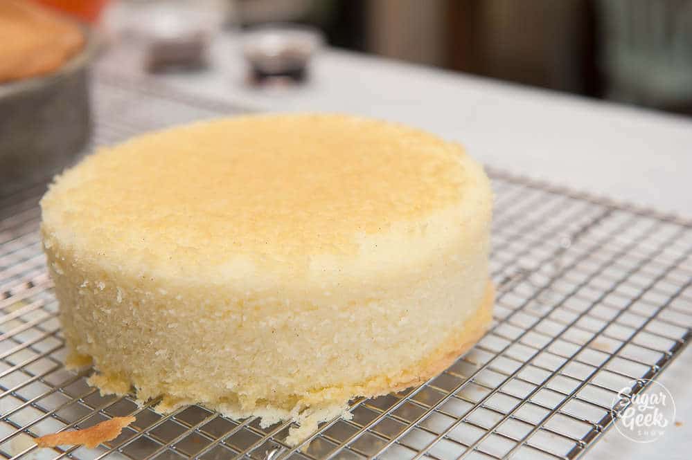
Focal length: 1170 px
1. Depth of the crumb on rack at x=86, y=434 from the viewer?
17.6 in
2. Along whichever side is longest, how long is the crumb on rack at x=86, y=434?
1.5 in
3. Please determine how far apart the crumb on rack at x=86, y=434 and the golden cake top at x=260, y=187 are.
5.1 in
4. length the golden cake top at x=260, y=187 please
7.6 in
